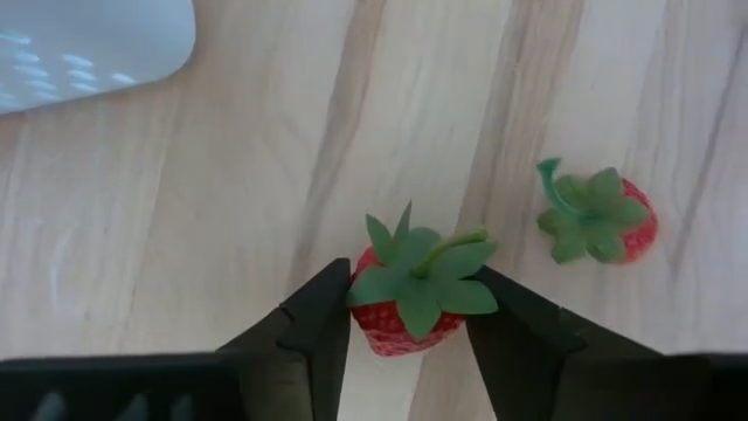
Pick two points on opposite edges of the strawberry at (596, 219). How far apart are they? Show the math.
Physical size ≈ 2.4 cm
Opposite edges: (596, 258), (598, 173)
Size in the image = √((598 − 596)² + (258 − 173)²) = 85 px
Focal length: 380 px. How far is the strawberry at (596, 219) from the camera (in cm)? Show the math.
Depth = focal length × physical size / size in the image = 380 × 2.4 / 85 = 10.7 cm
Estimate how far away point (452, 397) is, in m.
0.119
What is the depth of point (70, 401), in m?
0.036
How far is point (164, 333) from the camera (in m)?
0.119
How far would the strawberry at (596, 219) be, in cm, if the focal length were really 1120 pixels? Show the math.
Depth = focal length × physical size / size in the image = 1120 × 2.4 / 85 = 31.6 cm
